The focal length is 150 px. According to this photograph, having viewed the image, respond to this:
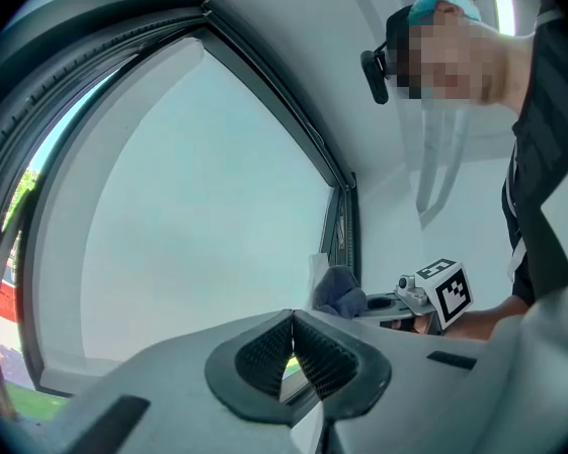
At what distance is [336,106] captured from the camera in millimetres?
457

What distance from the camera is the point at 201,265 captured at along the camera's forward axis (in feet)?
0.966

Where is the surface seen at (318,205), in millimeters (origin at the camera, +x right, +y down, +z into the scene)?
(152, -96, 667)

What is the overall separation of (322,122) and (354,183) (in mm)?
381

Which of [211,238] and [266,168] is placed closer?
[211,238]

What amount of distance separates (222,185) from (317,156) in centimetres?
41.5

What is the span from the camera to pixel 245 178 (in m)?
0.380

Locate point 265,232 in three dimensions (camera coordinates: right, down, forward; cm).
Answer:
(-5.2, 1.4, 43.5)

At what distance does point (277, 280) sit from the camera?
47.2cm

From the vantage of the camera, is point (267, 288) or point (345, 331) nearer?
point (345, 331)

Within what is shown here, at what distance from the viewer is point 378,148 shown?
0.584 meters

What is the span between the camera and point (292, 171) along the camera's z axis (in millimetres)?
526

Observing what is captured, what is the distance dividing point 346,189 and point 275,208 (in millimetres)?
428

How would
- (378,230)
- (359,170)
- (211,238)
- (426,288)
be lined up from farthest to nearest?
(359,170)
(378,230)
(211,238)
(426,288)

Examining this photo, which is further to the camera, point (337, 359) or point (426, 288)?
point (426, 288)

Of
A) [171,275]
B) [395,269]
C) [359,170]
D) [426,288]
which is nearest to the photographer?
[426,288]

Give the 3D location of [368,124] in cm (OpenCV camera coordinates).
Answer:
(32.5, -40.9, 49.7)

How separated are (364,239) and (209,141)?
0.666 metres

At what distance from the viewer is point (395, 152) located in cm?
57.2

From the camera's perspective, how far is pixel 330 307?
0.525 ft

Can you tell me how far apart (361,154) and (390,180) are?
189 millimetres

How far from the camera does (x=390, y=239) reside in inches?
21.97

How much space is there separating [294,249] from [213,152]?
1.269 feet
